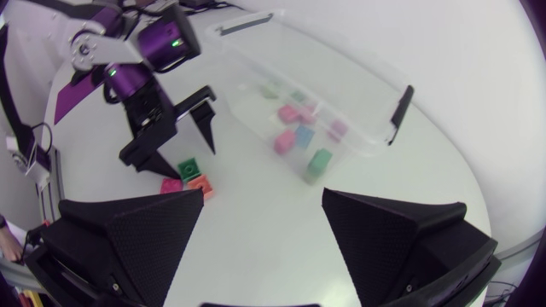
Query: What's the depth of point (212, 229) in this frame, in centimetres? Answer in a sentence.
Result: From the lens, point (212, 229) is about 26 cm away.
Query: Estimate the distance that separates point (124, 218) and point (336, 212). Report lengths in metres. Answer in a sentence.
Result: The direct distance between point (124, 218) and point (336, 212) works out to 0.09 m.
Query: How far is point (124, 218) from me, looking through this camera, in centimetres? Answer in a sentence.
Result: In camera coordinates, point (124, 218) has a depth of 4 cm.
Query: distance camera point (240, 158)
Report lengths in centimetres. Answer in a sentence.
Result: In this image, the depth of point (240, 158) is roughly 33 cm.
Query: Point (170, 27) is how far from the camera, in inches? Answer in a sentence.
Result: Measured from the camera, point (170, 27) is 6 in away.
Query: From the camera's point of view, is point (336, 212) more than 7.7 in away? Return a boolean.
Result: false
